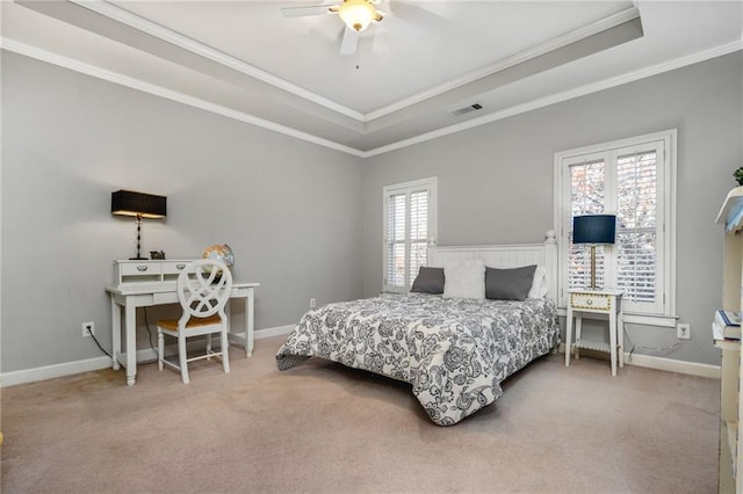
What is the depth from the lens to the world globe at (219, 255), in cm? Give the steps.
Edges: (203, 250), (234, 263)
True size across the view ≈ 34.8 cm
Size in the image = sqrt((234 - 203)^2 + (263 - 250)^2) = 34 px
Focal length ≈ 370 px
Distance from the camera = focal length * true size / size in the image = 370 * 34.8 / 34 = 378.7 cm
